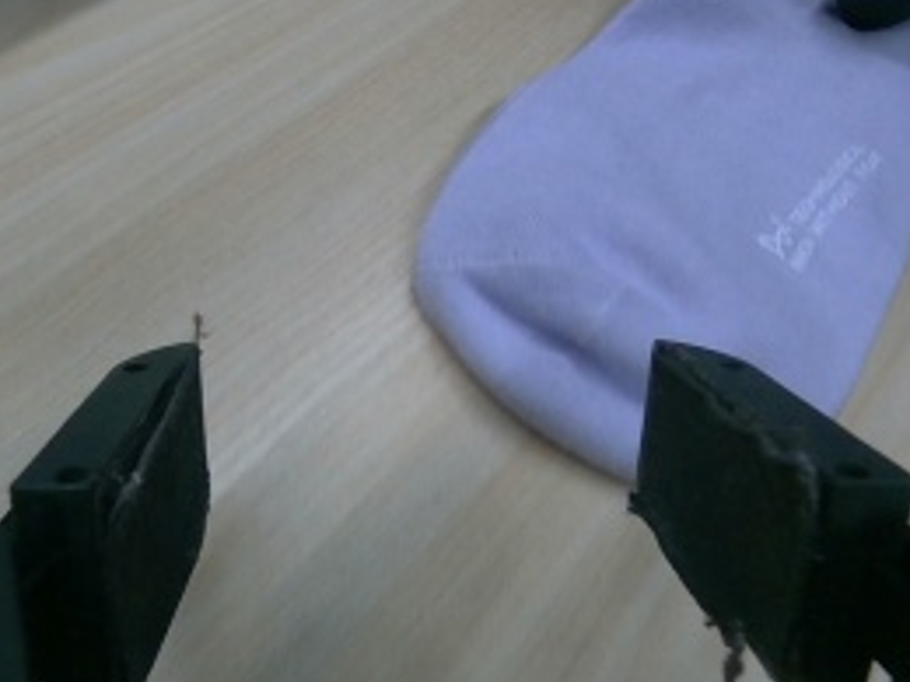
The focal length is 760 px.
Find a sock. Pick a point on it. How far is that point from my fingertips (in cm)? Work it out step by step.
Where the fingertips would meet: pixel (432, 390), depth ≈ 11.4 cm
Sock: pixel (691, 194), depth ≈ 15.7 cm
Forward = object depth − fingertip depth = 15.7 − 11.4 = 4.3 cm
Right of the fingertips ≈ 5.8 cm
Down from the fingertips ≈ -3.8 cm
Straight-line distance = √(forward² + right² + down²) = √(4.3² + 5.8² + (-3.8)²) = 8.2 cm
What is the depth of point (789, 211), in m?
0.158
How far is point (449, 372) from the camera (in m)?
0.138
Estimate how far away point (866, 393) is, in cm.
14.5
